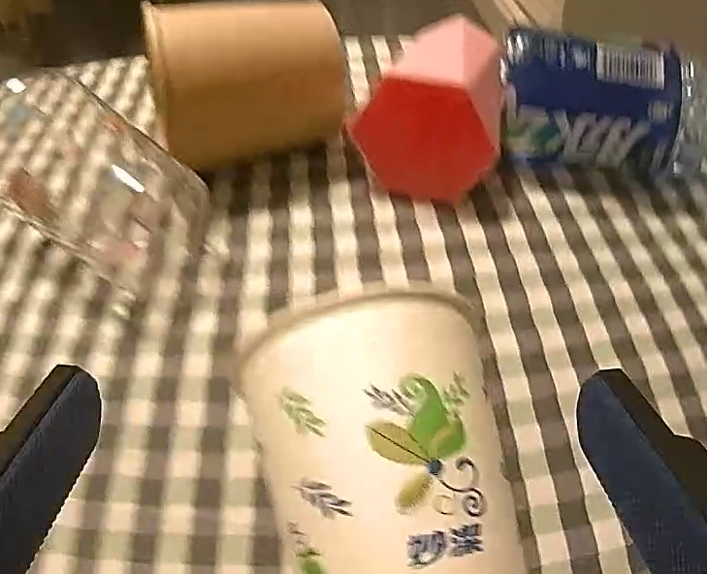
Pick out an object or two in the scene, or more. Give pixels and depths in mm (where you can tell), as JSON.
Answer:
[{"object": "red hexagonal cup", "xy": [433, 124], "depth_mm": 246}, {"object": "blue bottle", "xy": [608, 119], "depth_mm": 250}, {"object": "brown paper tub", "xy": [249, 90], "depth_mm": 247}, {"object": "white paper cup", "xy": [395, 473], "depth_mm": 120}, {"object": "checked tablecloth", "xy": [700, 318], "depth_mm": 218}, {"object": "clear glass", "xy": [99, 182]}]

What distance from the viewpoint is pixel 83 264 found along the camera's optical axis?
0.802 ft

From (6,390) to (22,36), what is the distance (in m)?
1.760

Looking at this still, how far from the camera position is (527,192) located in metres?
0.276

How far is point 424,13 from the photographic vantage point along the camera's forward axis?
170.7cm

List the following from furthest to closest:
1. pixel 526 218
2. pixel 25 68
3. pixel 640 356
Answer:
pixel 25 68
pixel 526 218
pixel 640 356

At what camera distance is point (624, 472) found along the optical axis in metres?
0.093

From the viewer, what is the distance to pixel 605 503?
0.170 metres

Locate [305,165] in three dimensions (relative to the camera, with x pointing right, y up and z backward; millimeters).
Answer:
(-24, 61, -293)

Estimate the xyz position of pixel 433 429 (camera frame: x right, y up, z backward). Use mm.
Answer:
(17, -31, -125)

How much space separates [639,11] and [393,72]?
1.061m

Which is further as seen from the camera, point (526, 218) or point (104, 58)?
point (104, 58)

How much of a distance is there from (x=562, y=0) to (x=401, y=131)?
0.979m

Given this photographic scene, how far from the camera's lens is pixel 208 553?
163 mm

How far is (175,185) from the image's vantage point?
22.4cm

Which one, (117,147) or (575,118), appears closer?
(117,147)

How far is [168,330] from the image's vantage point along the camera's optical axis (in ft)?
0.727

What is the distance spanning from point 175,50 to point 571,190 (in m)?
0.196
